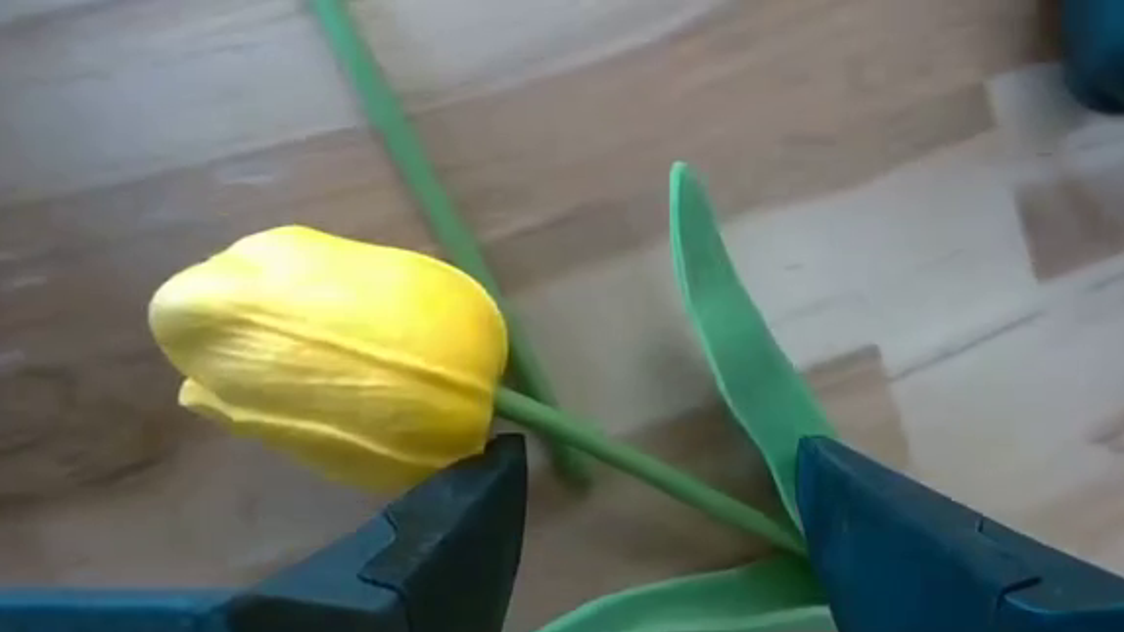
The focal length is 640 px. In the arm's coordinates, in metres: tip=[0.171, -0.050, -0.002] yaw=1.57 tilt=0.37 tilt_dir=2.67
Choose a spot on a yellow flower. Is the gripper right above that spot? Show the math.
Yellow flower: pixel (329, 335)
Going straight down, the gripper lands at: (658, 460)
Error right in the picture ≈ -0.052 m
Error up in the picture ≈ 0.022 m
Picture right, in the arm's axes = (cos(yaw), sin(yaw)) = (cos(1.57), sin(1.57)) = (0.001, 1.000)
Picture up, in the arm's axes = (-sin(yaw), cos(yaw)) = (-1.000, 0.001)
Move = error right × picture right + error up × picture up = -0.052 × (0.001, 1.000) + 0.022 × (-1.000, 0.001) = (-0.022, -0.052) m
New position = tip + move = (0.171, -0.050) + (-0.022, -0.052) = (0.149, -0.102) m
Length of the move = √((-0.022)² + (-0.052)²) = 0.056 m
Lined up (within 0.02 m)? 0.056 ≥ 0.02, so no
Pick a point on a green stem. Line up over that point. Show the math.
Green stem: pixel (517, 407)
Going straight down, the gripper lands at: (658, 460)
Error right in the picture ≈ -0.026 m
Error up in the picture ≈ 0.011 m
Picture right, in the arm's axes = (cos(yaw), sin(yaw)) = (cos(1.57), sin(1.57)) = (0.001, 1.000)
Picture up, in the arm's axes = (-sin(yaw), cos(yaw)) = (-1.000, 0.001)
Move = error right × picture right + error up × picture up = -0.026 × (0.001, 1.000) + 0.011 × (-1.000, 0.001) = (-0.011, -0.026) m
New position = tip + move = (0.171, -0.050) + (-0.011, -0.026) = (0.160, -0.076) m
Length of the move = √((-0.011)² + (-0.026)²) = 0.028 m
Lined up to begin with (within 0.02 m)? 0.028 ≥ 0.02, so no
